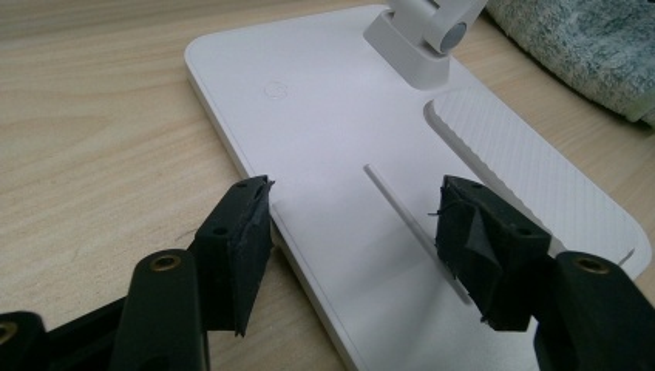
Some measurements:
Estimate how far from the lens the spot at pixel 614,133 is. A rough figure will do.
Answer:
Looks like 19 centimeters.
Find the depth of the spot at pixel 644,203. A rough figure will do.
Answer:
Estimated at 16 centimeters.
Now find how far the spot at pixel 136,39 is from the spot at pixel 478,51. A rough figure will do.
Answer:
About 20 centimeters apart.
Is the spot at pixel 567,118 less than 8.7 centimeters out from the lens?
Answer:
no
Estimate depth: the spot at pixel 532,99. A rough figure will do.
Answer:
The depth is 19 centimeters.
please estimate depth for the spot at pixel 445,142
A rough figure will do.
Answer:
Roughly 13 centimeters from the viewpoint.
